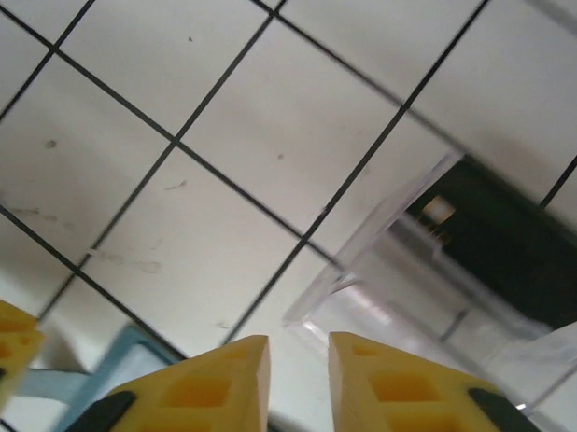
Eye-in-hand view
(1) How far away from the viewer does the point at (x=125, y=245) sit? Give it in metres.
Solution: 0.226m
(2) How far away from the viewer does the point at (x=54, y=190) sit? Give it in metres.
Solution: 0.230m
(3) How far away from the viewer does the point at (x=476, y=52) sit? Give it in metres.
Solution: 0.221m
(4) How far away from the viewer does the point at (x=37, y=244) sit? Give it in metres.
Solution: 0.228m
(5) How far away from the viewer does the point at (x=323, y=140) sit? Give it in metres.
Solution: 0.223m
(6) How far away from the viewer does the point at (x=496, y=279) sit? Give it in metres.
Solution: 0.166m
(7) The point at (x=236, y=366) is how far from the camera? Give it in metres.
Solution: 0.073m
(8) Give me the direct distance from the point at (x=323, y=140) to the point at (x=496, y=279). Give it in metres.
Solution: 0.119m
